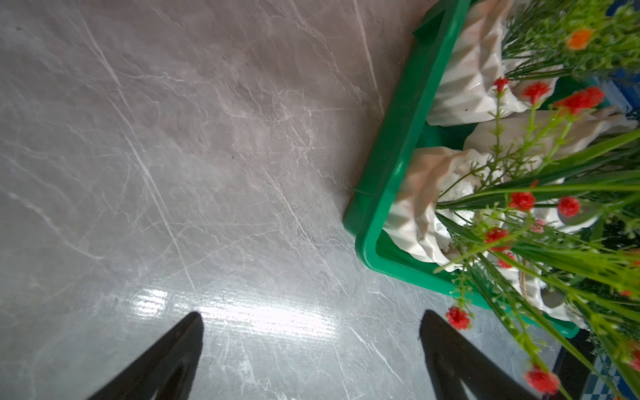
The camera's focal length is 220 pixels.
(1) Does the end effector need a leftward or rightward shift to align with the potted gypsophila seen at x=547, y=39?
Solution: Should be right.
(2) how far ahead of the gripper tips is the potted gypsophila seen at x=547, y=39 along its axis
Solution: I'd say 89mm.
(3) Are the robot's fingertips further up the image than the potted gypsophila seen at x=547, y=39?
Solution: No.
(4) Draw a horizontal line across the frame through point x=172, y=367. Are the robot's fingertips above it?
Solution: Yes.
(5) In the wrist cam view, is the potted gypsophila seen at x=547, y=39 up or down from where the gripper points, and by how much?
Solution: Approximately 105mm up.
